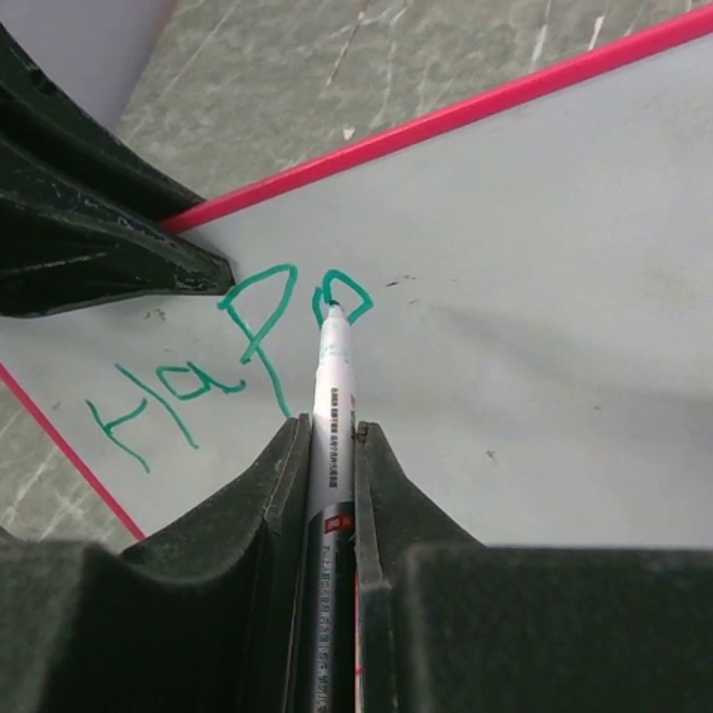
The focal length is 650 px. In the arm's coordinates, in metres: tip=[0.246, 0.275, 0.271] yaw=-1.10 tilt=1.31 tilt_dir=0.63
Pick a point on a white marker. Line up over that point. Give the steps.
White marker: pixel (327, 620)
Spot straight below the gripper: (509, 511)
Gap right in the image ≈ 0.022 m, after correcting for the viewing angle (in raw pixels, the point is left of the landing spot)
Gap up in the image ≈ -0.039 m
Image right, in the arm's axes = (cos(yaw), sin(yaw)) = (cos(-1.10), sin(-1.10)) = (0.454, -0.891)
Image up, in the arm's axes = (-sin(yaw), cos(yaw)) = (0.891, 0.454)
Move = gap right · image right + gap up · image up = 0.022 · (0.454, -0.891) + (-0.039) · (0.891, 0.454) = (-0.025, -0.037) m
Goal = tip + move = (0.246, 0.275) + (-0.025, -0.037) = (0.221, 0.238) m
Distance to move = √((-0.025)² + (-0.037)²) = 0.045 m
Lined up to begin with (within 0.02 m)? 0.045 ≥ 0.02, so no
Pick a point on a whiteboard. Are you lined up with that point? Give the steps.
Whiteboard: pixel (637, 253)
Spot straight below the gripper: (509, 511)
Gap right in the image ≈ 0.067 m
Gap up in the image ≈ 0.060 m
Image right, in the arm's axes = (cos(yaw), sin(yaw)) = (cos(-1.10), sin(-1.10)) = (0.454, -0.891)
Image up, in the arm's axes = (-sin(yaw), cos(yaw)) = (0.891, 0.454)
Move = gap right · image right + gap up · image up = 0.067 · (0.454, -0.891) + 0.060 · (0.891, 0.454) = (0.084, -0.032) m
Goal = tip + move = (0.246, 0.275) + (0.084, -0.032) = (0.330, 0.243) m
Distance to move = √(0.084² + (-0.032)²) = 0.090 m
Lined up (within 0.02 m)? 0.090 ≥ 0.02, so no
